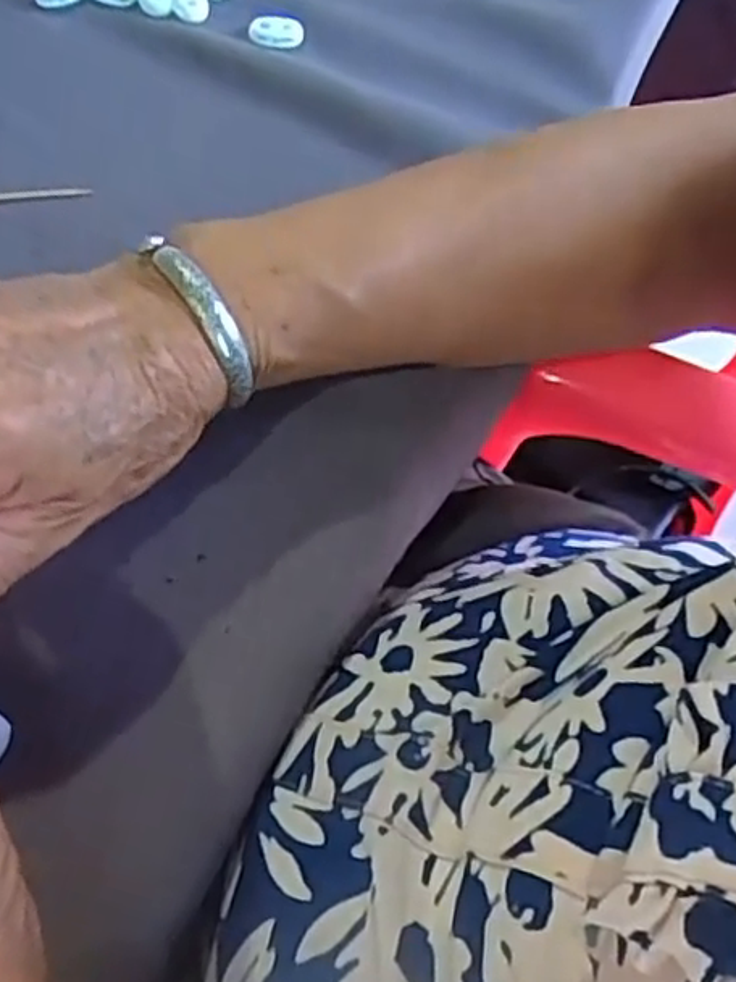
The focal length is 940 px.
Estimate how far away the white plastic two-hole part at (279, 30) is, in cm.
39.4
